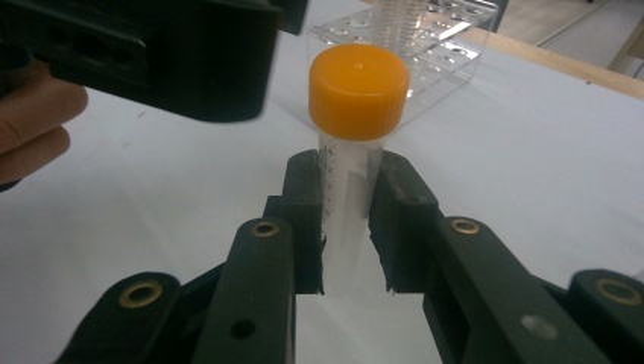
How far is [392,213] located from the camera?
0.260 feet

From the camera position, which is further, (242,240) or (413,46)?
(413,46)

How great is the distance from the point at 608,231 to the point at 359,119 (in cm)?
23.6

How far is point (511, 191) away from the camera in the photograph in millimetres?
233

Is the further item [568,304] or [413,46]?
[413,46]

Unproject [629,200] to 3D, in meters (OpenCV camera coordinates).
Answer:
(0.216, 0.013, 0.229)

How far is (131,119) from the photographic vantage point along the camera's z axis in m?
0.285

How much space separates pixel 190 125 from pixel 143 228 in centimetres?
10.7

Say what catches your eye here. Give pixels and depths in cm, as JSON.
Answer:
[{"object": "tube", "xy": [350, 143], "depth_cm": 6.8}]

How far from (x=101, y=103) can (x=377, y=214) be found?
1.020 ft

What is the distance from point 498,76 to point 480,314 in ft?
1.172

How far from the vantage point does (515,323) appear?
48 mm

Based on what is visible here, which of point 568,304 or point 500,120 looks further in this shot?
point 500,120

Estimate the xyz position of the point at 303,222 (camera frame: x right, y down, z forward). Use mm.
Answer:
(-4, 9, 76)

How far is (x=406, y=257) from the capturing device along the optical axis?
3.13 inches

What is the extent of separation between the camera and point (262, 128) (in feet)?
0.917

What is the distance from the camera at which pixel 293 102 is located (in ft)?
1.003

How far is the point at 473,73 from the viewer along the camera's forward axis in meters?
0.333
